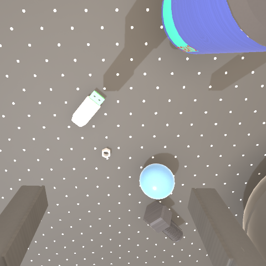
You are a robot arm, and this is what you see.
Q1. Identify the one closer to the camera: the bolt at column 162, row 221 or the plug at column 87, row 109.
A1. plug

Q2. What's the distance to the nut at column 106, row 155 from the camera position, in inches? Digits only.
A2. 8.6

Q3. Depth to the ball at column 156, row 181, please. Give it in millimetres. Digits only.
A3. 198

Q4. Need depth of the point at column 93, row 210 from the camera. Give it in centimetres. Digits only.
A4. 25.1

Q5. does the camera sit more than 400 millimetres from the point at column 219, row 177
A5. no

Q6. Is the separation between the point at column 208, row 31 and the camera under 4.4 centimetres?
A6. no

